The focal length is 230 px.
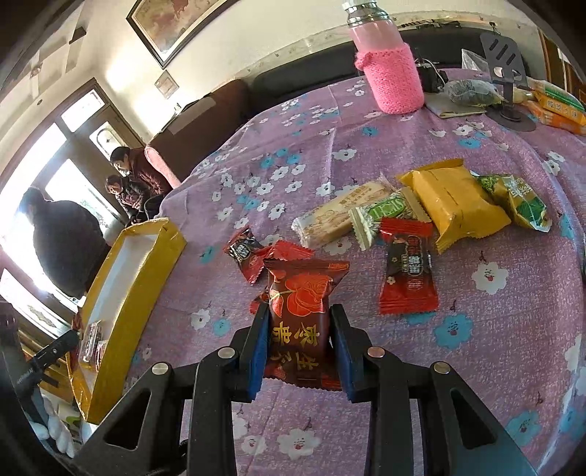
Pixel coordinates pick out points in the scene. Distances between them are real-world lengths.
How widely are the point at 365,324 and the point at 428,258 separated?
5.5 centimetres

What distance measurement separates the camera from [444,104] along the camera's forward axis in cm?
21.7

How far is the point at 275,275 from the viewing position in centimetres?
12.0

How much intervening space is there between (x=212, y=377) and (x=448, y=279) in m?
0.134

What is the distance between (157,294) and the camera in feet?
0.806

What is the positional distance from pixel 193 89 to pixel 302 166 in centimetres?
228.3

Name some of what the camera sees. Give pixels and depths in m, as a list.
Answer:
- red rose-printed snack packet (299, 311): 0.105 m
- purple flowered tablecloth (476, 330): 0.091 m

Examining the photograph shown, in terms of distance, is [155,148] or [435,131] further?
[155,148]

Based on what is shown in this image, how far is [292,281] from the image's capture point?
0.116 m

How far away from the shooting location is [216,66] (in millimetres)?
1356

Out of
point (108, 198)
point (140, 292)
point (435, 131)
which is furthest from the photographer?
point (108, 198)

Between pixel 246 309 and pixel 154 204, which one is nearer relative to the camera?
pixel 246 309

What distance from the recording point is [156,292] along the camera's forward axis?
0.245 m

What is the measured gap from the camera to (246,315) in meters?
0.172

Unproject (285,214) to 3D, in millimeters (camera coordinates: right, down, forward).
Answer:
(-14, -38, 223)

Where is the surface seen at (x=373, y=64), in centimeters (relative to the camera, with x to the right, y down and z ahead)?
(9.7, -24.6, 20.7)

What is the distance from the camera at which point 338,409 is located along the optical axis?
10.2 cm

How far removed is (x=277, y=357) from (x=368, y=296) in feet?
0.227
